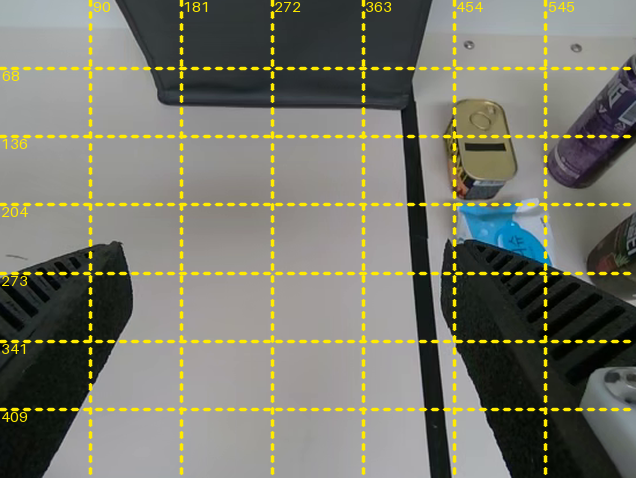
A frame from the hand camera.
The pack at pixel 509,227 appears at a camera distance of 0.42 meters.
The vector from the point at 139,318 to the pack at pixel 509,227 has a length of 0.36 meters.
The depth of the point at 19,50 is 0.57 meters.
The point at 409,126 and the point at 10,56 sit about 0.51 meters from each other.
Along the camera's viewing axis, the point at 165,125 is 0.52 meters out.
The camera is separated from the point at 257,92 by 0.53 meters.
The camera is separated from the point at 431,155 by 0.51 meters.
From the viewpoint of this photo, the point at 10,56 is 0.56 meters away.
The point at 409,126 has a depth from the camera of 0.53 meters.
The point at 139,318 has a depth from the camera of 0.44 meters.
